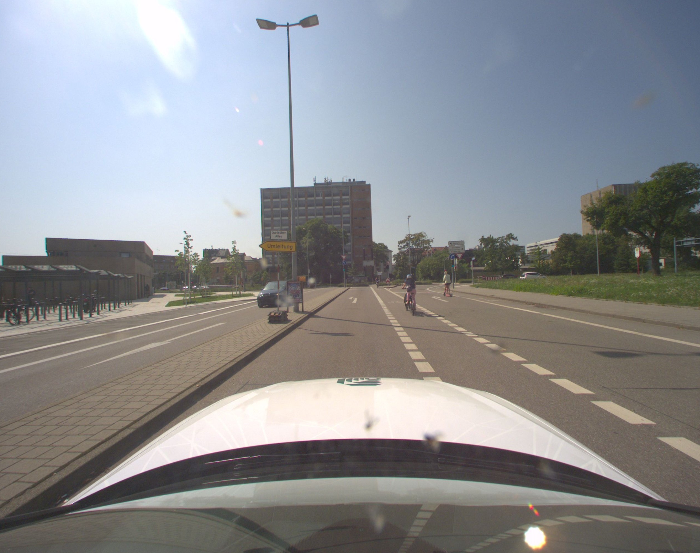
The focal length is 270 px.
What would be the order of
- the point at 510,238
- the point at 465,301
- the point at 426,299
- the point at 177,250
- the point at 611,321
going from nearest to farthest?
the point at 611,321 → the point at 465,301 → the point at 426,299 → the point at 177,250 → the point at 510,238

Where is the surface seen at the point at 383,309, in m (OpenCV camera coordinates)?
(1.63, 1.53, 12.63)

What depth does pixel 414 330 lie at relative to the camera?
7.50 m

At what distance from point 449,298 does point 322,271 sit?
59326 mm

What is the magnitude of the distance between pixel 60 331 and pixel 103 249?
111 feet

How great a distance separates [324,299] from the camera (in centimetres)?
1731

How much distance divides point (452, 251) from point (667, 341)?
24.2 meters

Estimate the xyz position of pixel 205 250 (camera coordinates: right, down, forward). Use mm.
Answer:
(-17204, -3057, 32329)

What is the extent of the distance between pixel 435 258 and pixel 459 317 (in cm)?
6001

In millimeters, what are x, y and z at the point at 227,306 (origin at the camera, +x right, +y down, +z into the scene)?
(-7591, 1870, 16861)

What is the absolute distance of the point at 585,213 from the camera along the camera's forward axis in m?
29.5

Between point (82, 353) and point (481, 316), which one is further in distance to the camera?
point (481, 316)

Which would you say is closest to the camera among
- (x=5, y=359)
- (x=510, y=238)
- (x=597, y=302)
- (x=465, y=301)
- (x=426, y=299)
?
(x=5, y=359)

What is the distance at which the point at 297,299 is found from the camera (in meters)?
11.1

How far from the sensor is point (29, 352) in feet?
21.8

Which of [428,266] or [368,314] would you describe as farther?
[428,266]

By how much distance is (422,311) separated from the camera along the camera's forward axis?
35.8ft

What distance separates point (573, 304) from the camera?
1199 cm

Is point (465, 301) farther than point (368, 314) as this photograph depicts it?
Yes

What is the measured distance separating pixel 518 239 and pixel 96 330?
76197 mm

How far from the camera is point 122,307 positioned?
21384mm

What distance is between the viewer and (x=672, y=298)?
34.7 ft

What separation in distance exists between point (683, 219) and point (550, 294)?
7726 centimetres
